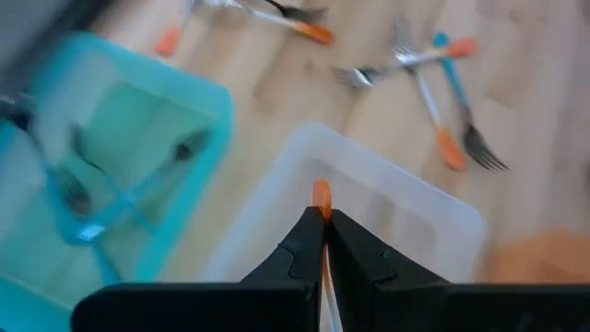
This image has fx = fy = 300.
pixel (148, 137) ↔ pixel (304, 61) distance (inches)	8.3
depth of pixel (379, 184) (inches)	13.1
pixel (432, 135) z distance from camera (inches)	13.9
